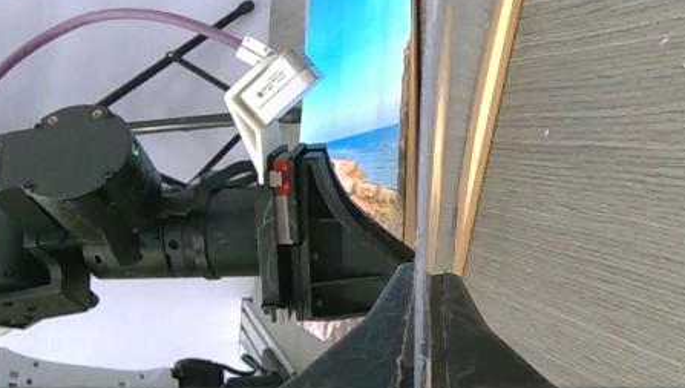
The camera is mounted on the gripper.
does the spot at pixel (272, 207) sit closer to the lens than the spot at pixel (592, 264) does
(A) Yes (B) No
B
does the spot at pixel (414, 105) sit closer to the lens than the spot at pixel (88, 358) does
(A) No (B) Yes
B
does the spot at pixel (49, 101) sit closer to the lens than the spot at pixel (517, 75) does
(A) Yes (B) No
B
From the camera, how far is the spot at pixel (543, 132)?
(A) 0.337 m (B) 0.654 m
A
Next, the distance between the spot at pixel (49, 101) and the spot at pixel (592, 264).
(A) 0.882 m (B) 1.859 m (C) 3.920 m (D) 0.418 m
A
